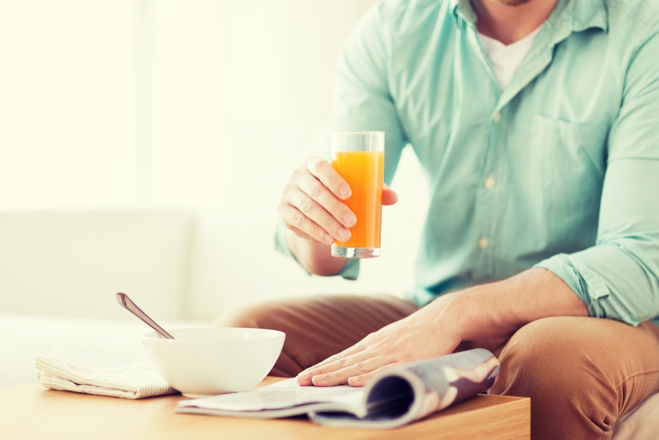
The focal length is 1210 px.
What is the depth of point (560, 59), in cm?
179.1
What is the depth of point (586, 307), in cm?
153.8
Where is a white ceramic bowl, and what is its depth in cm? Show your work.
Pixel: (214, 357)
Opposite edges: (152, 360), (279, 355)
Span in pixels = √((279 − 152)² + (360 − 355)²) = 127 px
Real span ≈ 13.3 cm
Distance from the camera = focal length × real span / span in pixels = 1210 × 13.3 / 127 = 126.7 cm
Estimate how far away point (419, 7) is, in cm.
193.9
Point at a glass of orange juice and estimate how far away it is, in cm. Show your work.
Pixel: (363, 187)
Opposite edges: (359, 131), (363, 257)
Span in pixels = √((363 − 359)² + (257 − 131)²) = 126 px
Real span ≈ 15.3 cm
Distance from the camera = focal length × real span / span in pixels = 1210 × 15.3 / 126 = 146.9 cm
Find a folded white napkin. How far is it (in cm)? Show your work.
Pixel: (102, 379)
Opposite edges: (37, 372), (177, 392)
Span in pixels = √((177 − 37)² + (392 − 372)²) = 141 px
Real span ≈ 15.7 cm
Distance from the camera = focal length × real span / span in pixels = 1210 × 15.7 / 141 = 134.7 cm
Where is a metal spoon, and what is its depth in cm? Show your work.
Pixel: (141, 314)
Opposite edges: (116, 294), (172, 338)
Span in pixels = √((172 − 116)² + (338 − 294)²) = 71 px
Real span ≈ 7.8 cm
Distance from the camera = focal length × real span / span in pixels = 1210 × 7.8 / 71 = 132.9 cm
